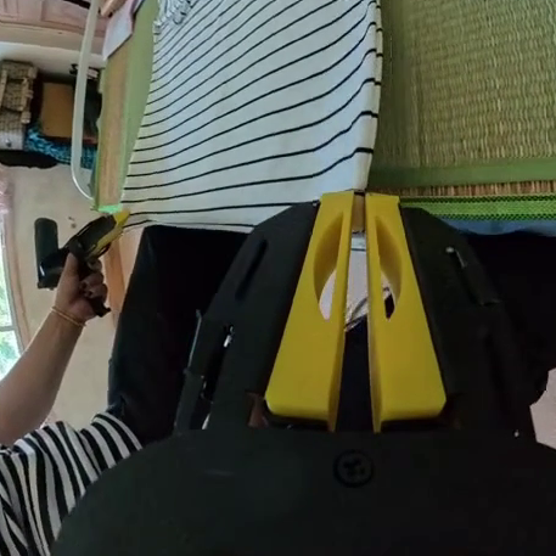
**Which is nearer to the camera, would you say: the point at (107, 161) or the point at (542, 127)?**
The point at (542, 127)

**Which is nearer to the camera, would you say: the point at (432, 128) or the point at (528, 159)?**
The point at (528, 159)

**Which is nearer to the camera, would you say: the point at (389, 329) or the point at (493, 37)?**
The point at (389, 329)

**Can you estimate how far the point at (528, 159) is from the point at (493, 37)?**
8.6 centimeters

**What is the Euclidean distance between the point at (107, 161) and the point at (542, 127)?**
107.0 centimeters

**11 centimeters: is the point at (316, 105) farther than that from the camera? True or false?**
True

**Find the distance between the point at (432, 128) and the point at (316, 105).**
11.0 centimeters

